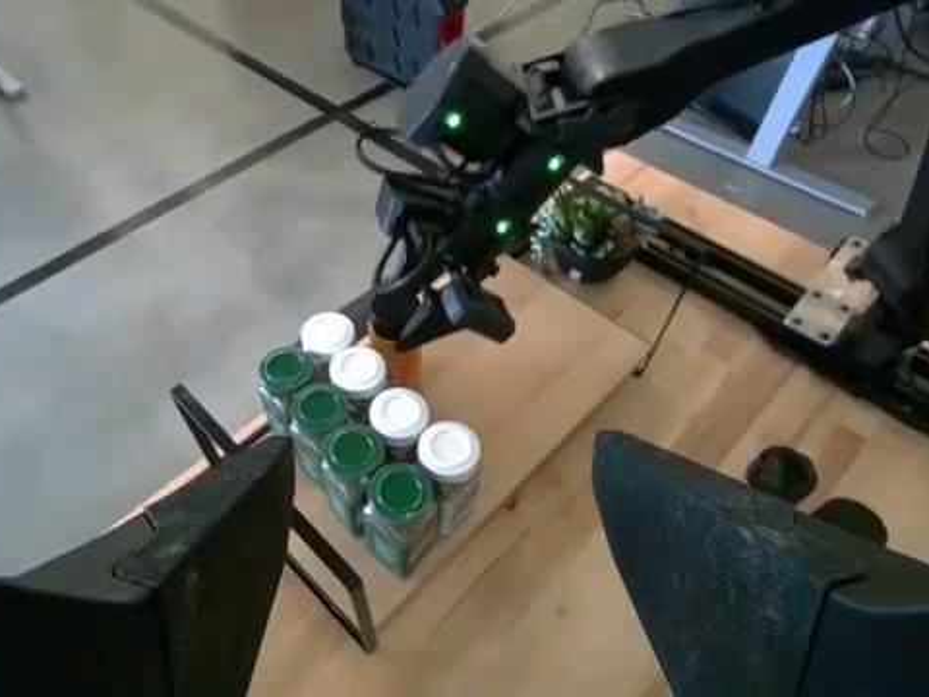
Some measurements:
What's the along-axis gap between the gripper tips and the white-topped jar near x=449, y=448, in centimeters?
approximately 30.6 centimeters

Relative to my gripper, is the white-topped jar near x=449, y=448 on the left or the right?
right

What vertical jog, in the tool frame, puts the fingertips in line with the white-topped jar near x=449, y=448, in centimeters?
down by 16.3 centimeters

